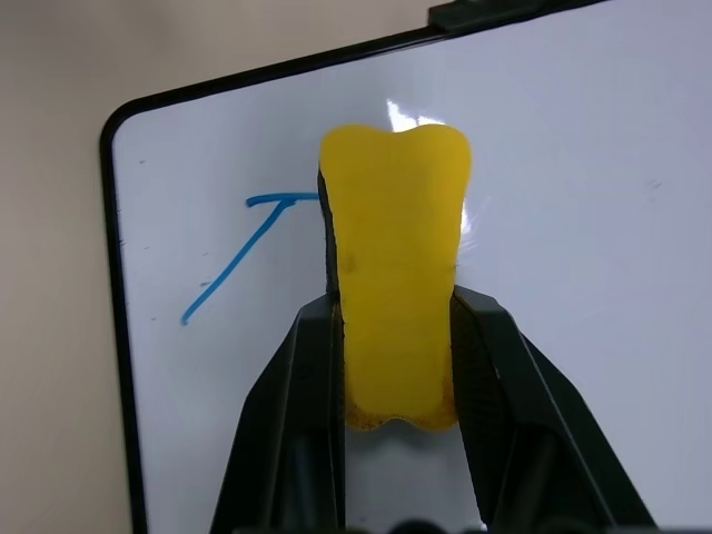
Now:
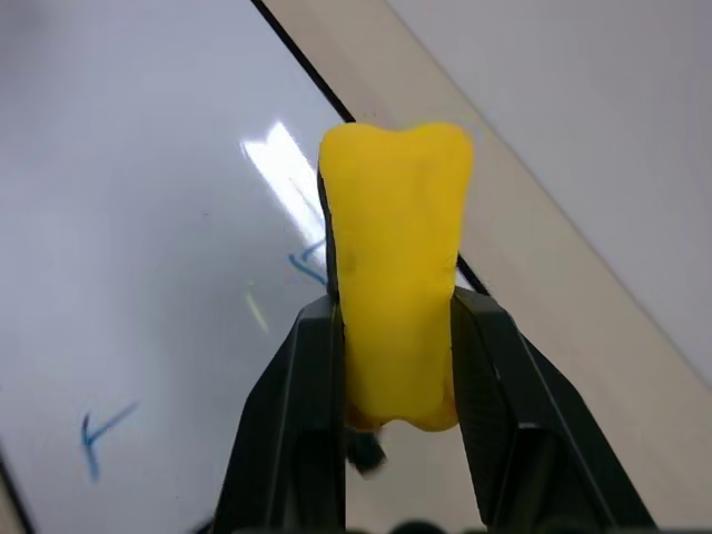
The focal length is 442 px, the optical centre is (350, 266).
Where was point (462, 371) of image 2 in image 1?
on the gripper
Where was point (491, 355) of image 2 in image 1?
on the gripper
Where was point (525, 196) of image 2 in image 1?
out of view
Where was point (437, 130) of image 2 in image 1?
moved
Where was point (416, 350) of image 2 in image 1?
moved
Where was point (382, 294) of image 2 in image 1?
moved
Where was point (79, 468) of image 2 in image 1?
out of view
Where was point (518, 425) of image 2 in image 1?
on the gripper
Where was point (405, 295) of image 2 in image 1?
moved
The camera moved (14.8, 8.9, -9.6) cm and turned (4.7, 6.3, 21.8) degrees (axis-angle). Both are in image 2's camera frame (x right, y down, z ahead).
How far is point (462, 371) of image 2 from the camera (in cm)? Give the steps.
Match in image 1: it moves with the camera, so can't triangulate
Depth ≈ 8.4 cm
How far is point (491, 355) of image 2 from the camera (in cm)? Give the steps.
Match in image 1: it moves with the camera, so can't triangulate
Depth ≈ 7.0 cm
